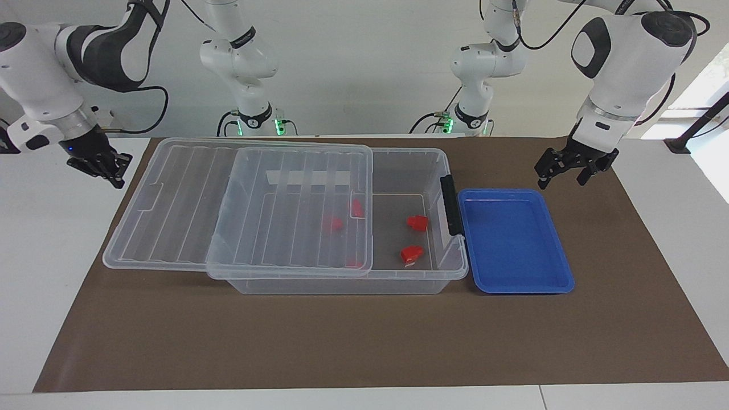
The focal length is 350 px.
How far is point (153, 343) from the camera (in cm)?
83.1
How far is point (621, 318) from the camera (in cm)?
88.8
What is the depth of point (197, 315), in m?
0.870
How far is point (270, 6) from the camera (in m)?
1.468
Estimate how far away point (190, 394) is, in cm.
77.0
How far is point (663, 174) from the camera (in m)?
1.183
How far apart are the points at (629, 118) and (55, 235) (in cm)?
139.3
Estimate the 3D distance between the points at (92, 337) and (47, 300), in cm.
17.4
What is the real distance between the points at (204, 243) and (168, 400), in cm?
34.5
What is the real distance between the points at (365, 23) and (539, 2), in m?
0.745
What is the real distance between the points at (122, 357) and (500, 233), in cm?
101.5
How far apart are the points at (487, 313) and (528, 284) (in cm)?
14.8
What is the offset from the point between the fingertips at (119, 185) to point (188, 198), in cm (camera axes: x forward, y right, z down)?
3.7, 14.1, 3.0
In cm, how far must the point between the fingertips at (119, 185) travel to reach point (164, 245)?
18.4
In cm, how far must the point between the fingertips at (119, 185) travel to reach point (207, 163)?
19.9
